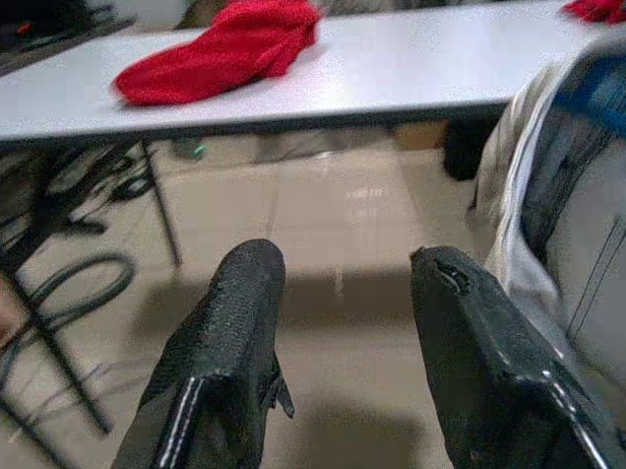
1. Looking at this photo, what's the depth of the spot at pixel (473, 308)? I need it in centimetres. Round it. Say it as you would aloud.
seven centimetres
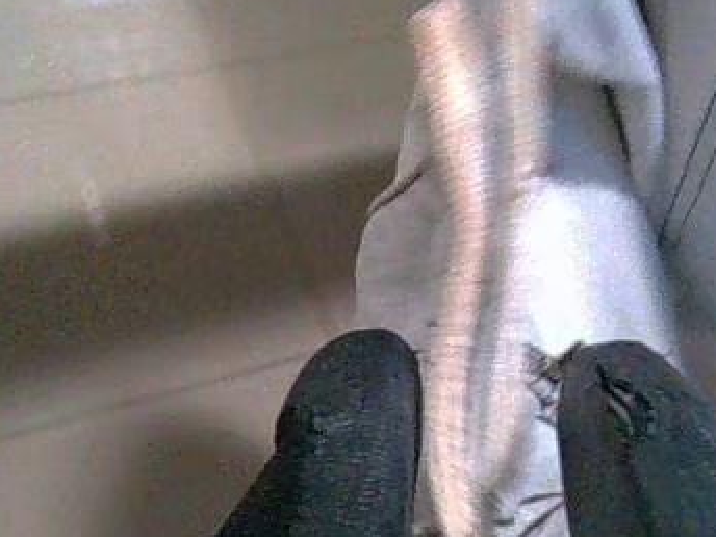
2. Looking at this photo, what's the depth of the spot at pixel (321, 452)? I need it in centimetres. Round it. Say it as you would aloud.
seven centimetres
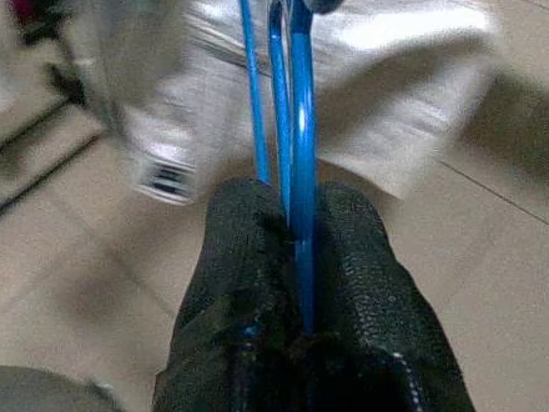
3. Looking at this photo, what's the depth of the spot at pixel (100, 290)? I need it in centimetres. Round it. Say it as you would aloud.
eighty-eight centimetres
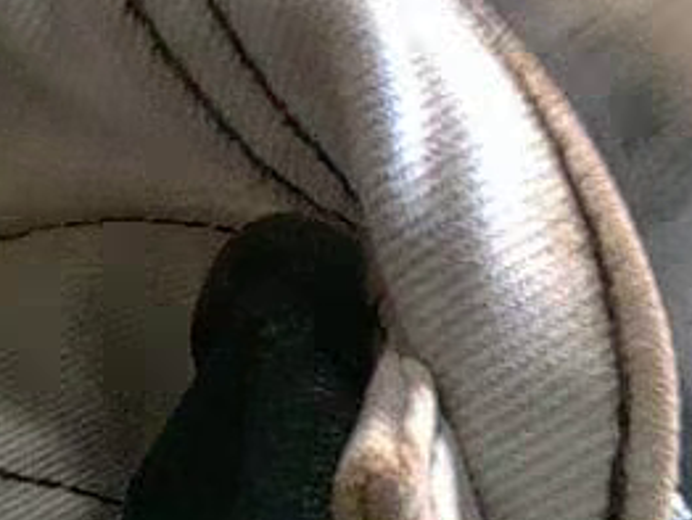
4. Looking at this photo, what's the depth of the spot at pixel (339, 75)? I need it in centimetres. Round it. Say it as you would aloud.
seven centimetres
